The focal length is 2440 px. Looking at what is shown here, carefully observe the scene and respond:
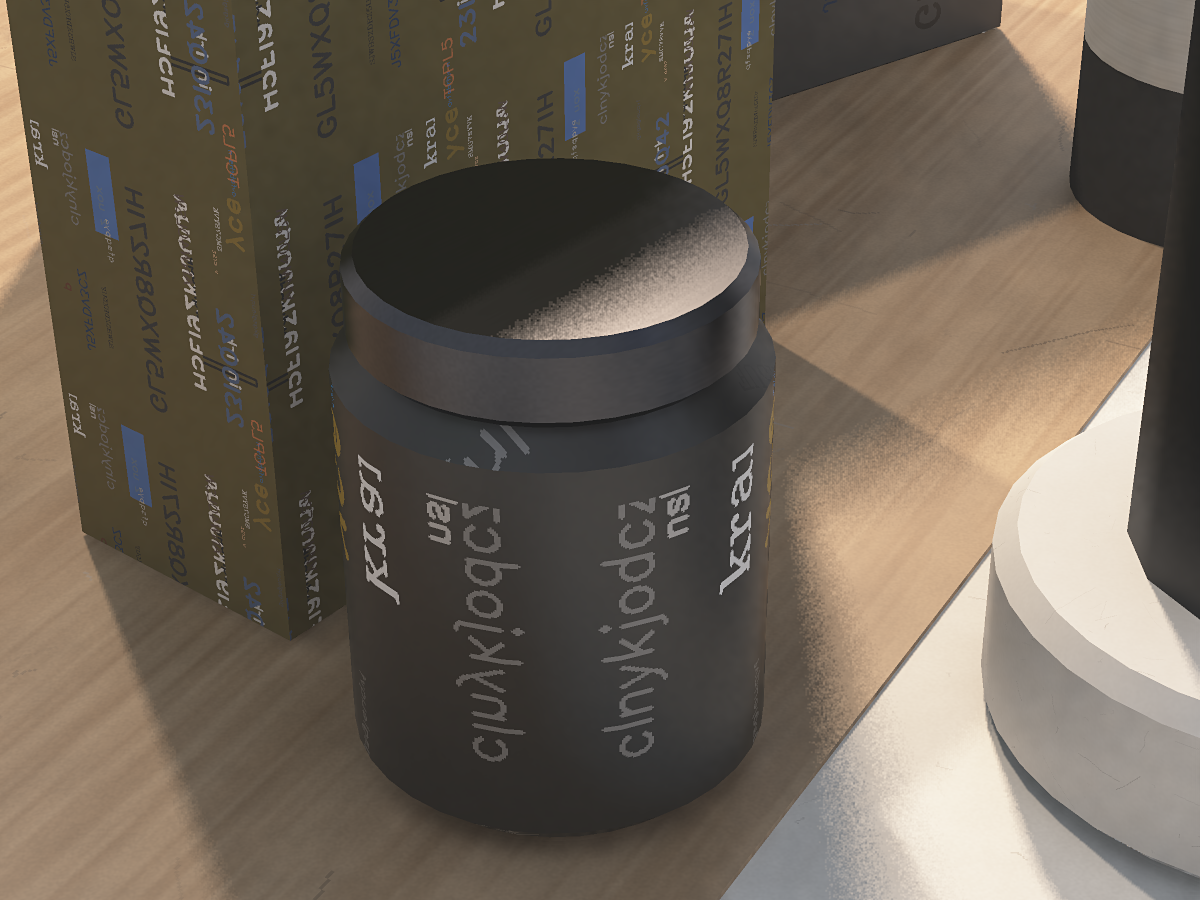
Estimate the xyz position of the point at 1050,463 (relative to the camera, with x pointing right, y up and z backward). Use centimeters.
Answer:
(8.2, -0.2, -44.4)

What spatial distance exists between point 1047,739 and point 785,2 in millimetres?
295

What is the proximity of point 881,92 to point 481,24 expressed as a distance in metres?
0.251

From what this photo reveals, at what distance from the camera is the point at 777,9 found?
2.130 ft

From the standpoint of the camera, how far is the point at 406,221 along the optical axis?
390mm

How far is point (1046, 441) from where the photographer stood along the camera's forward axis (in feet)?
1.687

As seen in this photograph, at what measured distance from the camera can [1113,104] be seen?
0.585 metres

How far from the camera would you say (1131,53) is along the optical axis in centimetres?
57.4

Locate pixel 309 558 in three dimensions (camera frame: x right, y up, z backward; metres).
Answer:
(-0.054, -0.020, -0.451)

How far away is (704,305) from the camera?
36.6 centimetres

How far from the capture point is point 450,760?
0.398 meters

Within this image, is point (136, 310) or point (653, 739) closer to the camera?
point (653, 739)

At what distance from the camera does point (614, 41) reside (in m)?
0.472

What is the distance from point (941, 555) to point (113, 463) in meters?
0.162

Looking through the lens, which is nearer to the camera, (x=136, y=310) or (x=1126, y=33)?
(x=136, y=310)

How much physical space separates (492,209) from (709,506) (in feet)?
0.199

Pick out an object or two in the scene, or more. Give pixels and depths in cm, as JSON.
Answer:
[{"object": "jar", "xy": [554, 491], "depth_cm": 36.5}]

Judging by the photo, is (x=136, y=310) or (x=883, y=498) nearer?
(x=136, y=310)
